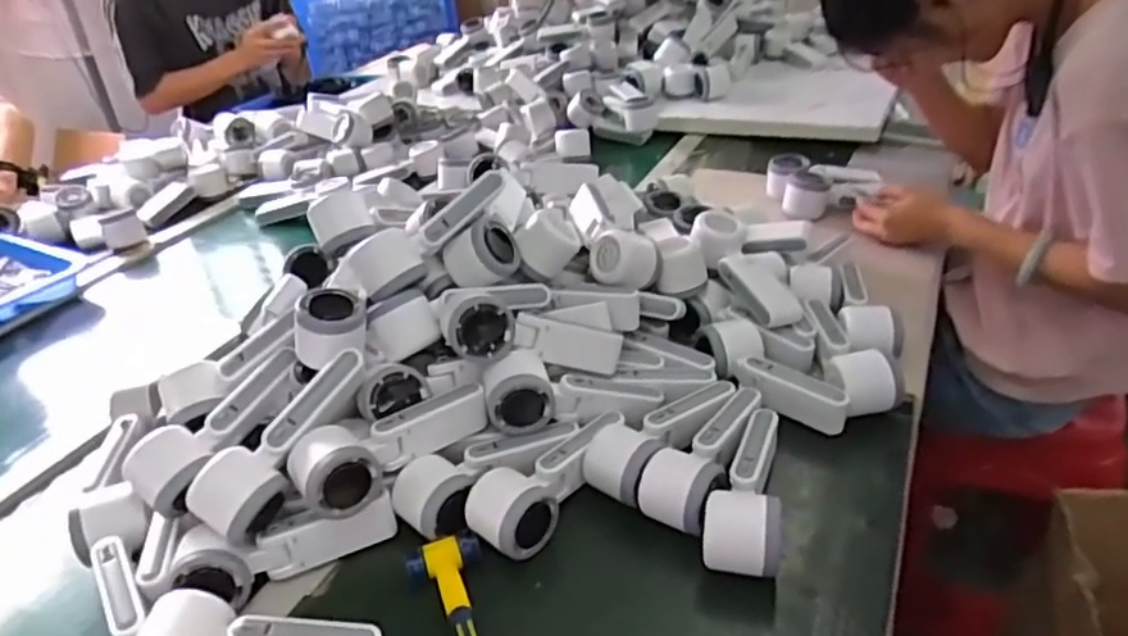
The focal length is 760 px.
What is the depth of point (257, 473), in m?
0.578
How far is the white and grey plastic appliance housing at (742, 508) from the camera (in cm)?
61.0
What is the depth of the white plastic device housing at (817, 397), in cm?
70.4
